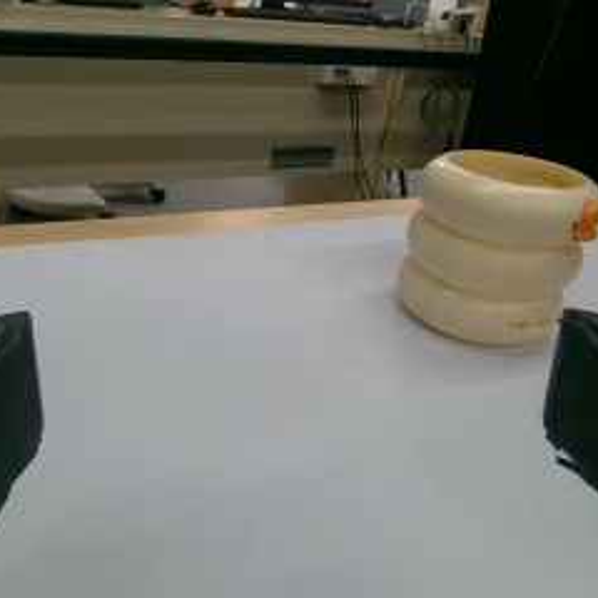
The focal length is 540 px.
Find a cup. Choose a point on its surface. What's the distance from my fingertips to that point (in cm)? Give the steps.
Where the fingertips would meet: at (281, 334), depth ≈ 11.4 cm
Cup: at (494, 242), depth ≈ 29.9 cm
Forward = object depth − fingertip depth = 29.9 − 11.4 = 18.5 cm
Right of the fingertips ≈ 13.4 cm
Down from the fingertips ≈ -3.9 cm
Straight-line distance = √(forward² + right² + down²) = √(18.5² + 13.4² + (-3.9)²) = 23.2 cm
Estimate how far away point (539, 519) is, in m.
0.22
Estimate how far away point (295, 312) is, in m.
0.35
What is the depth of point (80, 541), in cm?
19.6
